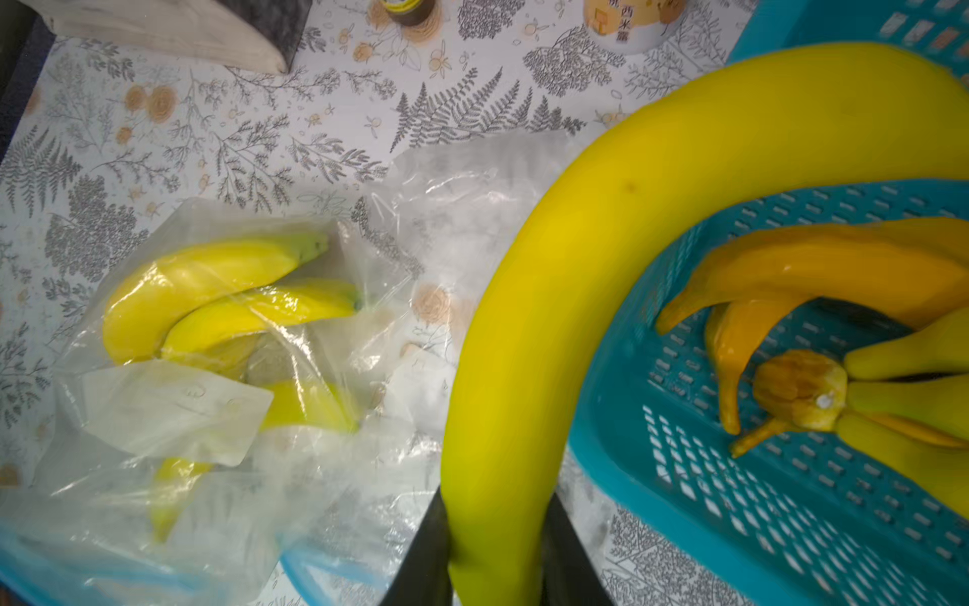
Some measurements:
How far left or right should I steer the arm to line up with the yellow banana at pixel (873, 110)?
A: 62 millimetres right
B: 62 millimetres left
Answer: A: 62 millimetres right
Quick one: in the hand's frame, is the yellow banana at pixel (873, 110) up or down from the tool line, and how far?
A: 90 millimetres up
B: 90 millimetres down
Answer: A: 90 millimetres up
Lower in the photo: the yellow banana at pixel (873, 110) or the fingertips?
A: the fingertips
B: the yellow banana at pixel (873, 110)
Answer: A: the fingertips
